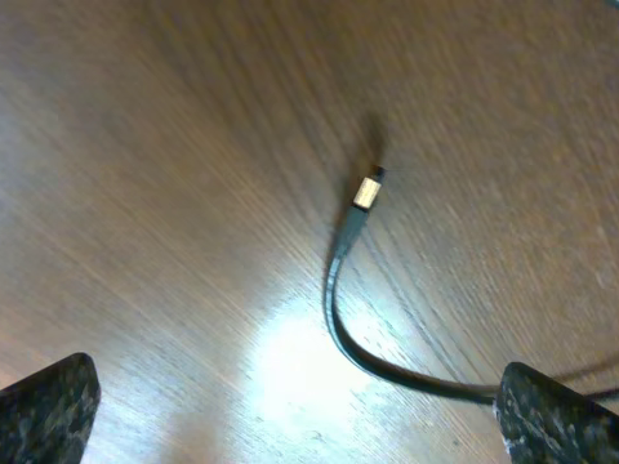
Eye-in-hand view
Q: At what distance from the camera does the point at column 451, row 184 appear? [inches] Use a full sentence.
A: Seen from the camera, the point at column 451, row 184 lies at a depth of 6.4 in.
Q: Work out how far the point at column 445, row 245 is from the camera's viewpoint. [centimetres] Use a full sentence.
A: The distance between the lens and the point at column 445, row 245 is 17.7 cm.
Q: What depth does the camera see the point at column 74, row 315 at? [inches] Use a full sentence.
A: Along the camera's viewing axis, the point at column 74, row 315 is 8.4 in out.
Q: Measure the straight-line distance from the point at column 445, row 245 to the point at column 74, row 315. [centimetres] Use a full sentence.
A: The Euclidean distance from the point at column 445, row 245 to the point at column 74, row 315 measures 18.5 cm.
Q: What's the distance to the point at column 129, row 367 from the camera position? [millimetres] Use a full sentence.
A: The distance from the camera to the point at column 129, row 367 is 232 mm.
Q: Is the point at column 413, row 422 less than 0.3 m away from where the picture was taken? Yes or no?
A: yes
